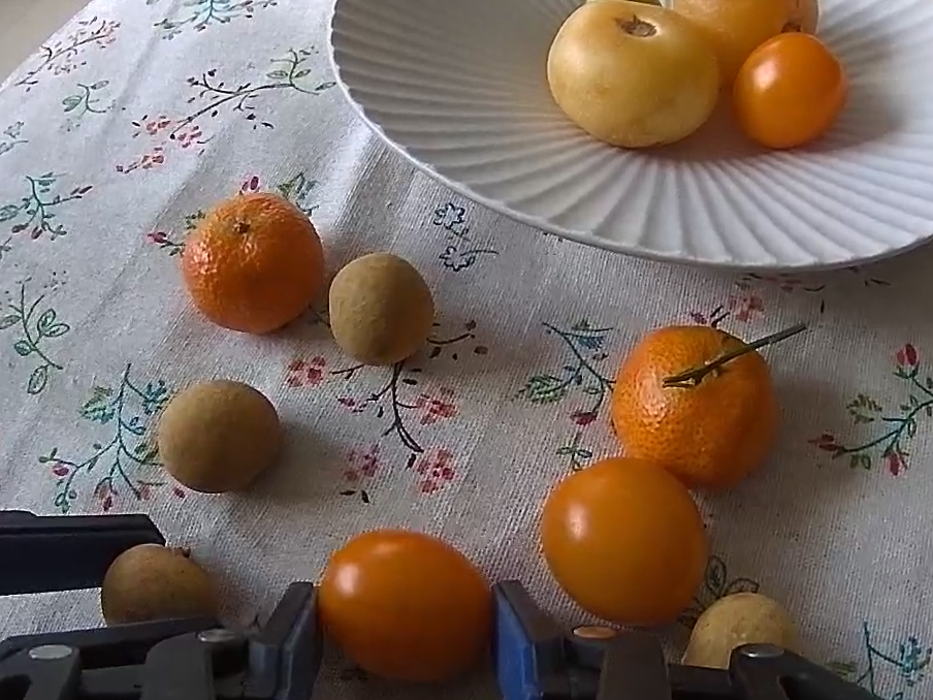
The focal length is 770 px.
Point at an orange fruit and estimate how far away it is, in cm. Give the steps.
Pixel: (253, 261)
Opposite edges: (191, 294), (316, 232)
Apparent size = sqrt((316 - 191)^2 + (294 - 232)^2) = 140 px
True size: about 3.6 cm
Depth = focal length * true size / apparent size = 770 * 3.6 / 140 = 19.8 cm
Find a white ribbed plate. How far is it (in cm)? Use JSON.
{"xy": [448, 19], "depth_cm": 22.4}
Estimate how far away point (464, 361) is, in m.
0.192
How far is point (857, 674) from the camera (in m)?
0.135
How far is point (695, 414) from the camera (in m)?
0.147
